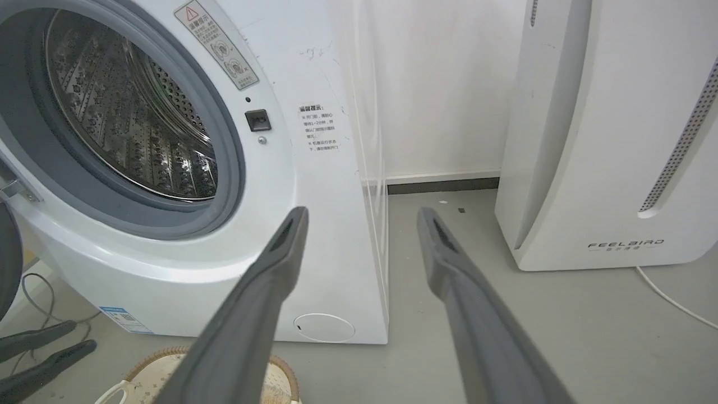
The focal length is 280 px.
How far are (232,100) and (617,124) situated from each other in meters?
0.515

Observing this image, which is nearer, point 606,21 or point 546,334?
point 606,21

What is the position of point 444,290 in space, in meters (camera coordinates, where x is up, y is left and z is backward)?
(-0.028, -0.027, -0.085)

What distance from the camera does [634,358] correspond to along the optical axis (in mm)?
458

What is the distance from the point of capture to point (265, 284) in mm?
74

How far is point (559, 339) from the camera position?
512mm

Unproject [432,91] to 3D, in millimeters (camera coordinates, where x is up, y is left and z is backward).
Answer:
(290, -201, -738)

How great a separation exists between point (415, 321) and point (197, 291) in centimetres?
42.8

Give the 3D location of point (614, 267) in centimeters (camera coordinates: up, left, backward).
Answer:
(-15.2, -56.6, -58.7)

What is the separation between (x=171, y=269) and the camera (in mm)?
468

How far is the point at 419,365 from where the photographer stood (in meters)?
0.517

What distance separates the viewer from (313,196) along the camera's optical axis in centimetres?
31.8

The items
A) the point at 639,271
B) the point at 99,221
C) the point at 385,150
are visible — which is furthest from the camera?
the point at 385,150

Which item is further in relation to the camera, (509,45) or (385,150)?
(385,150)

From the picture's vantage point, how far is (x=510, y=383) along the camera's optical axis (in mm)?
55

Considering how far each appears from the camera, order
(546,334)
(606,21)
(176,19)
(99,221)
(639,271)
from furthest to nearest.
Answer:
(639,271) → (546,334) → (99,221) → (606,21) → (176,19)

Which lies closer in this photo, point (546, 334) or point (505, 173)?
point (546, 334)

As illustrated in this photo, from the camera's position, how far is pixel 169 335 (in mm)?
610

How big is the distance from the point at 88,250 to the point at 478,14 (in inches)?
35.86

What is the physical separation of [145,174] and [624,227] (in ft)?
2.987

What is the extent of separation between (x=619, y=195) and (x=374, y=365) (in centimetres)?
53.5

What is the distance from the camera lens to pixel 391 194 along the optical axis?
964mm
